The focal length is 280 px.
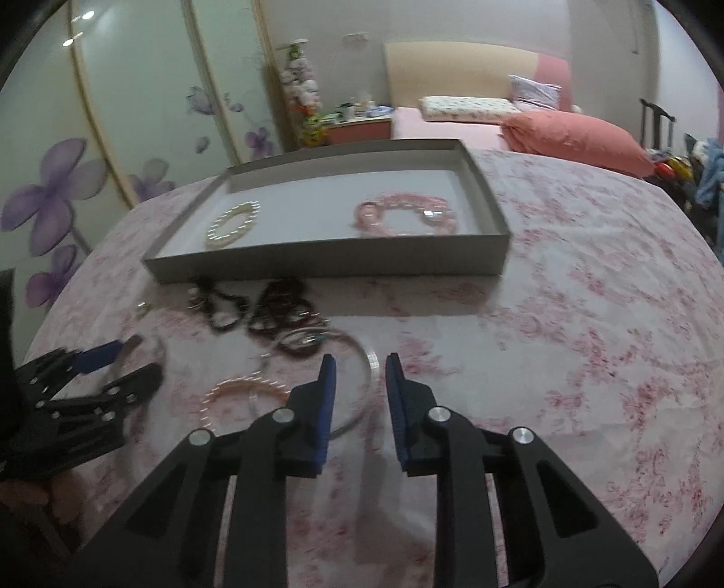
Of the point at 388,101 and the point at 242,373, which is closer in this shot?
the point at 242,373

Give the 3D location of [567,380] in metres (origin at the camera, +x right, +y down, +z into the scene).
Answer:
(0.113, 0.046, 0.116)

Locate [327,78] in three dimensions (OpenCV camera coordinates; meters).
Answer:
(-0.255, -1.668, 1.646)

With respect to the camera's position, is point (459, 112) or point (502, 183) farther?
point (459, 112)

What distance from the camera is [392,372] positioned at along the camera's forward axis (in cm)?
10.4

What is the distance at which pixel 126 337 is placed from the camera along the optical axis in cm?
19.2

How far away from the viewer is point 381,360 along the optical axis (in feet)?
0.487

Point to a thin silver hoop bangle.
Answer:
[362, 384]

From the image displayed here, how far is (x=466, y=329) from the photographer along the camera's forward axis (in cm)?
15.2

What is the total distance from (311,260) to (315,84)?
213.1 cm

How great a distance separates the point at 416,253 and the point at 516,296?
72 mm

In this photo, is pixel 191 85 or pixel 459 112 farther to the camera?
pixel 459 112

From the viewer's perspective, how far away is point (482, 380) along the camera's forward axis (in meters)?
0.130

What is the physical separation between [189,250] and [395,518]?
12.11 inches

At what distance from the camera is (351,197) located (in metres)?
0.273

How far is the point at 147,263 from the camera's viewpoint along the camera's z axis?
0.700 feet

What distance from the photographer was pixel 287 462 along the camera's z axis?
0.063 metres

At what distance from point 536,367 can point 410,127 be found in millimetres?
1603
